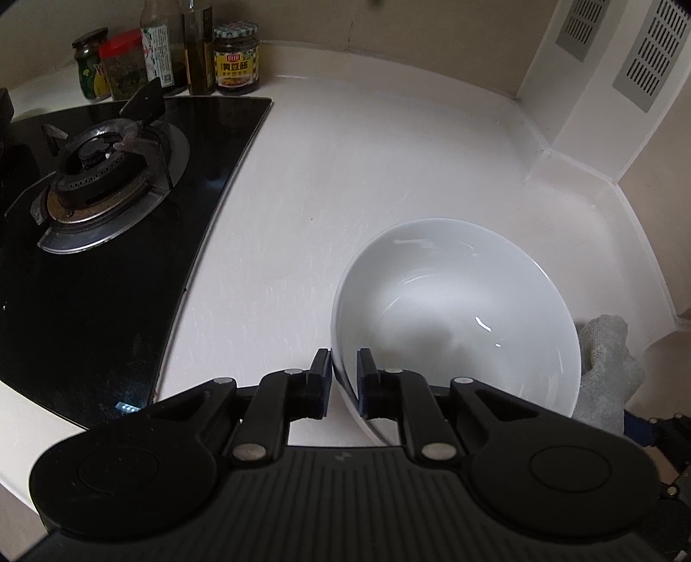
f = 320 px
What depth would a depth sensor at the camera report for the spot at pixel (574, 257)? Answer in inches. 12
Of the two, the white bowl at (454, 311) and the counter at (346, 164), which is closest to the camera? white bowl
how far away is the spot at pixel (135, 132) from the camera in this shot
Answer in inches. 10
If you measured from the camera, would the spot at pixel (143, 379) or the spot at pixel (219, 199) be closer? spot at pixel (143, 379)
